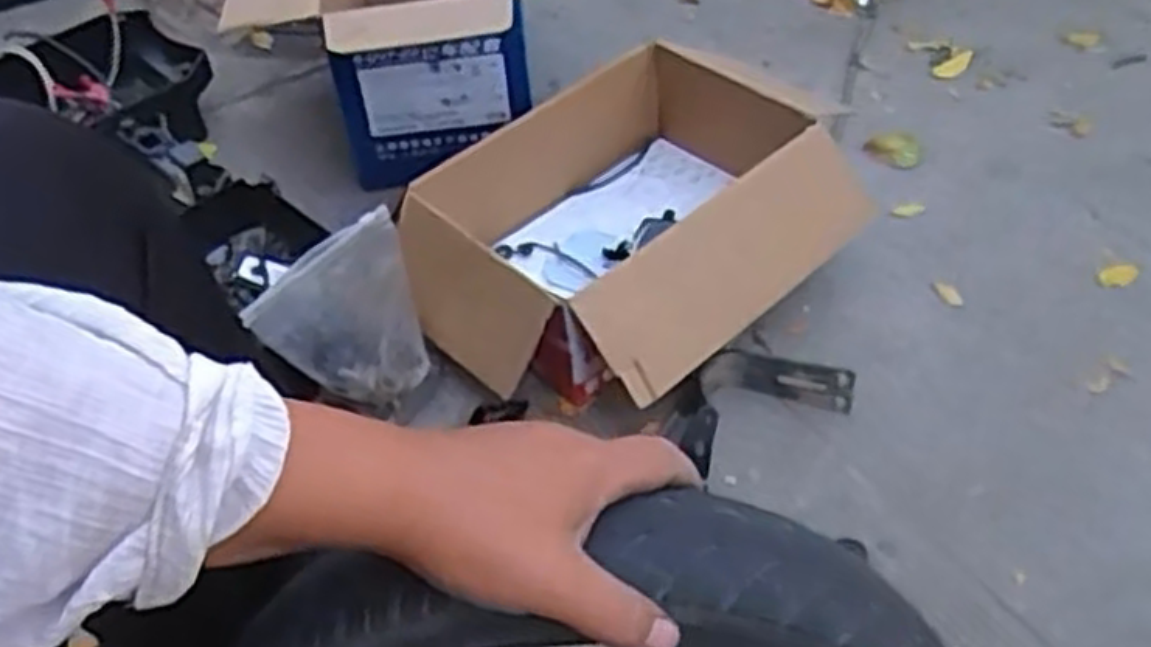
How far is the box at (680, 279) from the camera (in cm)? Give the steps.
Endpoints: (439, 351), (825, 113)
Actual size ~ 40.9 cm
Size in pixels = sqrt((825 - 439)**2 + (351 - 113)**2) = 453 px
Focal length ~ 1080 px
Depth = focal length * actual size / size in pixels = 1080 * 40.9 / 453 = 97.5 cm
